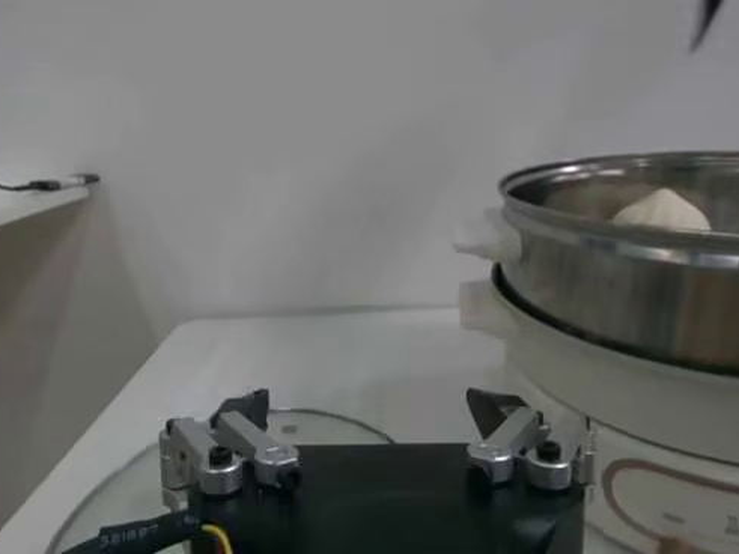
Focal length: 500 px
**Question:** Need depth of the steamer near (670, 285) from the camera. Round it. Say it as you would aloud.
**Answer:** Twenty-five centimetres

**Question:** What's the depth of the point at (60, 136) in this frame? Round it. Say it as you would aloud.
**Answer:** Sixty-five centimetres

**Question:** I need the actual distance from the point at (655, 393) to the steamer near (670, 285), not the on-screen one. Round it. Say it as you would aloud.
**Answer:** Six centimetres

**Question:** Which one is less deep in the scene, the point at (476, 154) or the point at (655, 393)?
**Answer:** The point at (655, 393)

